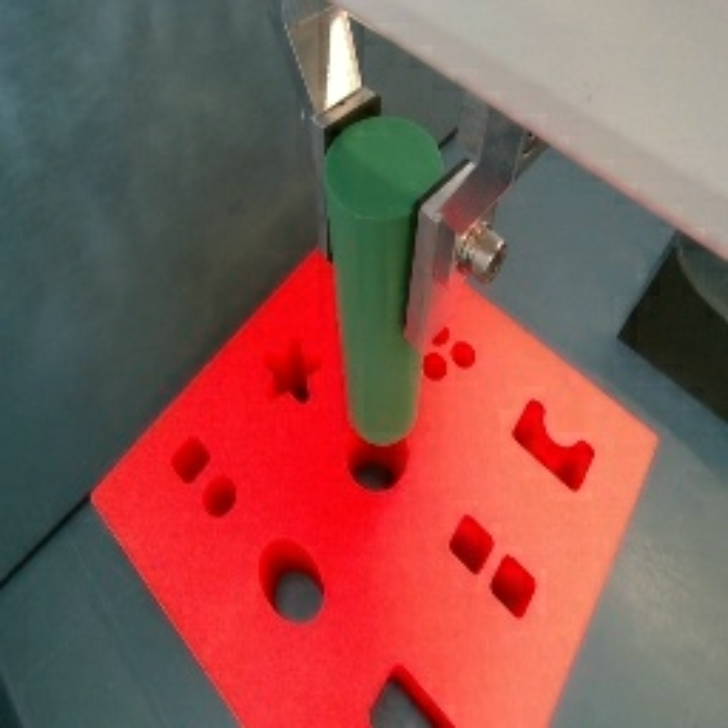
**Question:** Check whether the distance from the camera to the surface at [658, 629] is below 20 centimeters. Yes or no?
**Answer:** No.

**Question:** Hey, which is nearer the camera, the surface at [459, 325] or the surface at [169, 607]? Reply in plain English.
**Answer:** That's the surface at [169, 607].

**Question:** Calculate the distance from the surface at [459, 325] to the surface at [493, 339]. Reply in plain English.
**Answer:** Straight line: 2.2 centimeters.

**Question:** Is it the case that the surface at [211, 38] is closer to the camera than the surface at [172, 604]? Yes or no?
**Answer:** No.

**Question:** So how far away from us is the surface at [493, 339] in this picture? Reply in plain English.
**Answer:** 28.4 centimeters from the camera.

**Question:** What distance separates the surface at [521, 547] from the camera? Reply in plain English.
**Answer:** 23.0 centimeters, roughly.

